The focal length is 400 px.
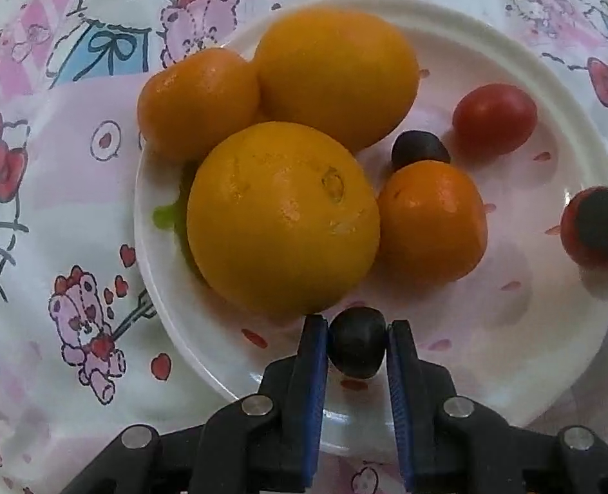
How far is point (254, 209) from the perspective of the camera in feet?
0.343

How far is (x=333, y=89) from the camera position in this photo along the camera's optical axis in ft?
0.415

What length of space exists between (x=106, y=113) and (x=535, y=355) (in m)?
0.202

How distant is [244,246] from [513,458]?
0.082m

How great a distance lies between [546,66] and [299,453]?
190 millimetres

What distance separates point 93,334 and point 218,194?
3.32 inches

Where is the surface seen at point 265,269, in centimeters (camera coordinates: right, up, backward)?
(-1.1, -0.6, -10.8)

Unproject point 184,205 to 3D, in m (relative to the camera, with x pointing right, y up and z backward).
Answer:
(-0.045, 0.015, -0.142)

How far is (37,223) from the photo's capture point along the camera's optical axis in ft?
0.460

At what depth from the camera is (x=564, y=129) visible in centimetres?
15.0

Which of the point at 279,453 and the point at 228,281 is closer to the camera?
the point at 279,453

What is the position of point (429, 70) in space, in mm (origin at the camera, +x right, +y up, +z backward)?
(59, 86, -171)

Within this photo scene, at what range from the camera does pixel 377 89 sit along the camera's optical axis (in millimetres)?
129

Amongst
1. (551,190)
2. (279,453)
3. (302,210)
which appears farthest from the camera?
(551,190)

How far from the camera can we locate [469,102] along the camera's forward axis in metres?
0.150

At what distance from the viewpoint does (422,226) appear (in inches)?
4.87

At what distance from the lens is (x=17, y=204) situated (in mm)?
139

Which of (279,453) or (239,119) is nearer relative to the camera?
(279,453)

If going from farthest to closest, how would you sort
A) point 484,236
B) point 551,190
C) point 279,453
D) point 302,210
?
point 551,190, point 484,236, point 302,210, point 279,453

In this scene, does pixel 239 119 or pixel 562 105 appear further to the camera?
pixel 562 105

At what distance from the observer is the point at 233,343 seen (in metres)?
0.129

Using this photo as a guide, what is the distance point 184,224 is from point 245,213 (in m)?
0.045

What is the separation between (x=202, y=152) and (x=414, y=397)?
97 millimetres
